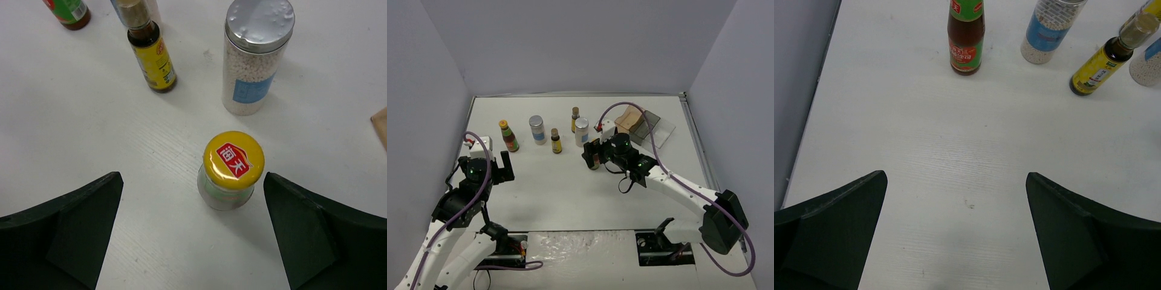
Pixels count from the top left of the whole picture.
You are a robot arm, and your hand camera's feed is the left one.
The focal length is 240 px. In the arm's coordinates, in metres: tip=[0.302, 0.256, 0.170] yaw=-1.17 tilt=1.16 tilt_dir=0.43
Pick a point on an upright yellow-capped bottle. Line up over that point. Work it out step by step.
Upright yellow-capped bottle: pixel (232, 161)
Going straight down, the gripper lands at: (203, 198)
Gap right in the picture ~ 0.024 m
Gap up in the picture ~ 0.004 m
Picture right, in the arm's axes = (cos(yaw), sin(yaw)) = (cos(-1.17), sin(-1.17)) = (0.390, -0.921)
Picture up, in the arm's axes = (-sin(yaw), cos(yaw)) = (0.921, 0.390)
Move = gap right * picture right + gap up * picture up = 0.024 * (0.390, -0.921) + 0.004 * (0.921, 0.390) = (0.013, -0.021) m
Goal = tip + move = (0.302, 0.256) + (0.013, -0.021) = (0.315, 0.235) m
Length of the move = sqrt(0.013**2 + (-0.021)**2) = 0.025 m
Lined up already (within 0.02 m)? 0.025 >= 0.02, so no
